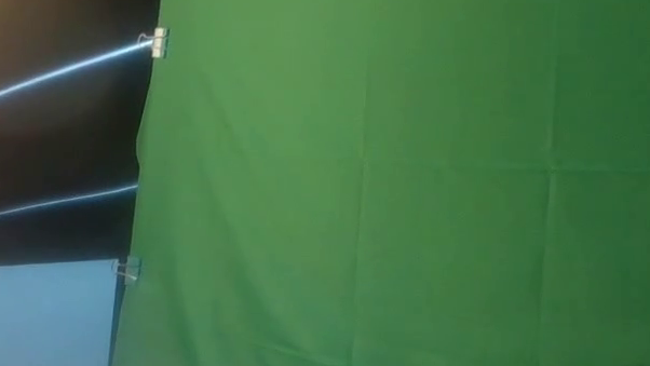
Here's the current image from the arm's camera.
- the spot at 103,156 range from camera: 1150 millimetres.
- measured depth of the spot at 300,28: 954 millimetres.
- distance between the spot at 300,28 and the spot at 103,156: 330 millimetres.
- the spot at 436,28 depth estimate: 840 millimetres.
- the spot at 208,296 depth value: 1011 millimetres.
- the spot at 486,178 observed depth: 797 millimetres.
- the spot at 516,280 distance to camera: 772 millimetres.
